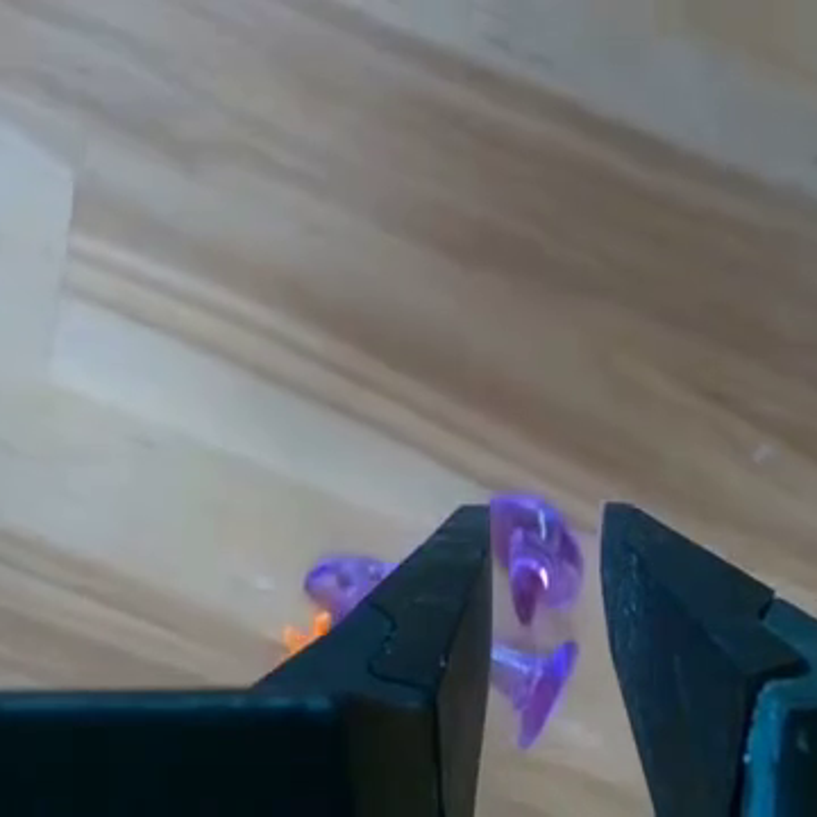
The fingertips would draw even with the purple cone seen at column 534, row 545 after a forward move of two centimetres.
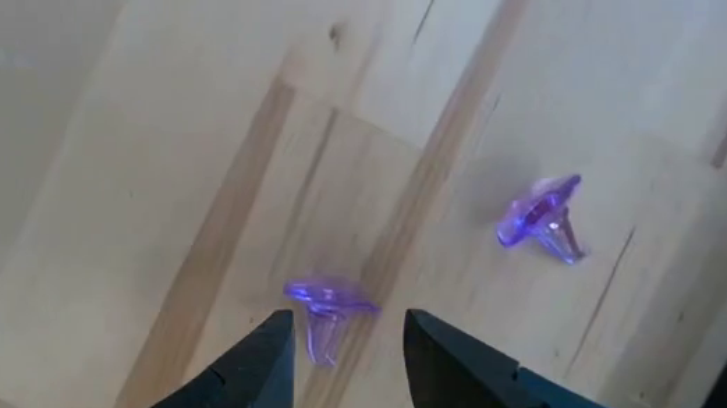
The fingertips would draw even with the tiny purple trinket seen at column 535, row 217 after a forward move of two centimetres.
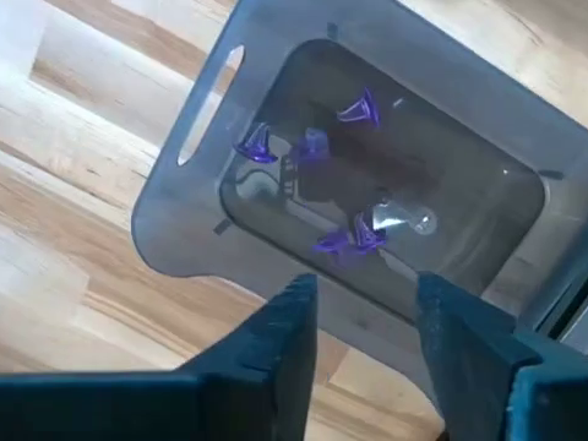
The fingertips would draw even with the purple cone seen at column 255, row 147 after a forward move of fourteen centimetres.
